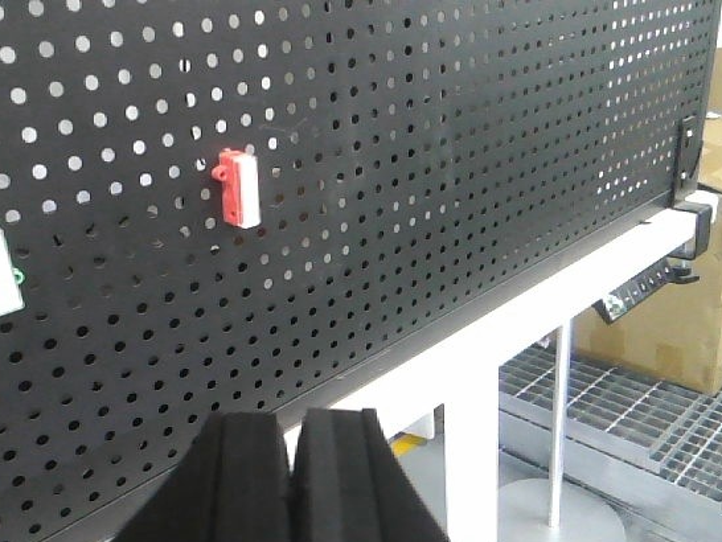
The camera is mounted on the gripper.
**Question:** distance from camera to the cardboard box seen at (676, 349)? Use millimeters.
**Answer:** 1400

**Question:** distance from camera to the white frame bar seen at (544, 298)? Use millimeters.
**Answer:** 563

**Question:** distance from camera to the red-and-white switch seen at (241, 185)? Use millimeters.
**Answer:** 328

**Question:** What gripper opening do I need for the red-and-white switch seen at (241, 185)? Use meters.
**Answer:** 0.019

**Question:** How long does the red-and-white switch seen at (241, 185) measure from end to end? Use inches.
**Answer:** 1.6

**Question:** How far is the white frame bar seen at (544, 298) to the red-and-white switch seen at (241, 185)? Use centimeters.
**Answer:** 34.4

